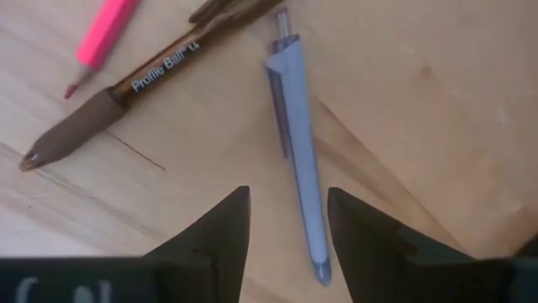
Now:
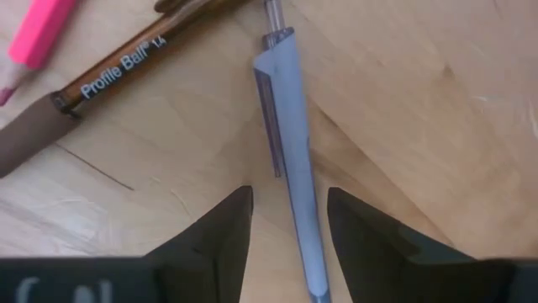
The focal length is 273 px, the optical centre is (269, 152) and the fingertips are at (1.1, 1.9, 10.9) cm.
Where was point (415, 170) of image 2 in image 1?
[402, 154]
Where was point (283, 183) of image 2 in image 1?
[290, 166]
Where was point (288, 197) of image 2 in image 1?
[294, 176]
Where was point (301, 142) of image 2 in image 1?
[304, 131]
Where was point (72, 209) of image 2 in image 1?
[115, 187]
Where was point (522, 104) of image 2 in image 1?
[492, 100]
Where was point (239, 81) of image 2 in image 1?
[255, 78]
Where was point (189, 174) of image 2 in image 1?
[213, 157]
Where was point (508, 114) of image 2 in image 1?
[481, 108]
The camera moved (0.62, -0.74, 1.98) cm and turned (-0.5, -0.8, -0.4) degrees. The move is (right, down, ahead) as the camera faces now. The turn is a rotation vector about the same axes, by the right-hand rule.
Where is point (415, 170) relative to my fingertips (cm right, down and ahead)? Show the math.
Same point in image 1: (402, 154)
Lens distortion: small
With the camera's turn undone = (402, 154) rotated by (0.5, 0.8, 0.4) degrees = (407, 153)
Disparity in y = 153 - 170 = -17 px
Pixels from centre = 153 - 152 = 1 px
Depth = (focal length * move down - pixels from centre * move ahead) / disparity = (273 * (-0.74) - 1 * 1.98) / (-17) = (-202.02 - 1.98) / (-17) = -204 / (-17) = 12.0 cm
Right of the camera = (x - centre x) * depth / focal length = (415 - 269) * 12.0 / 273 = 6.4 cm
Down from the camera = (y - centre y) * depth / focal length = (170 - 152) * 12.0 / 273 = 0.8 cm
From the fingertips = (right, down, depth) - fingertips = (6.4, 0.8, 12.0) - (1.1, 1.9, 10.9) = (5.3, -1.1, 1.1) cm
Would the fingertips close on that exact spot? no
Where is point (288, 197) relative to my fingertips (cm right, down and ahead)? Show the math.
Same point in image 1: (294, 176)
Lens distortion: small
With the camera's turn undone = (294, 176) rotated by (0.5, 0.8, 0.4) degrees = (298, 174)
Disparity in y = 174 - 197 = -23 px
Pixels from centre = 174 - 152 = 22 px
Depth = (focal length * move down - pixels from centre * move ahead) / disparity = (273 * (-0.74) - 22 * 1.98) / (-23) = (-202.02 - 43.56) / (-23) = -245.58 / (-23) = 10.7 cm
Right of the camera = (x - centre x) * depth / focal length = (288 - 269) * 10.7 / 273 = 0.7 cm
Down from the camera = (y - centre y) * depth / focal length = (197 - 152) * 10.7 / 273 = 1.8 cm
From the fingertips = (right, down, depth) - fingertips = (0.7, 1.8, 10.7) - (1.1, 1.9, 10.9) = (-0.4, -0.1, -0.2) cm
Would the fingertips close on that exact spot? yes
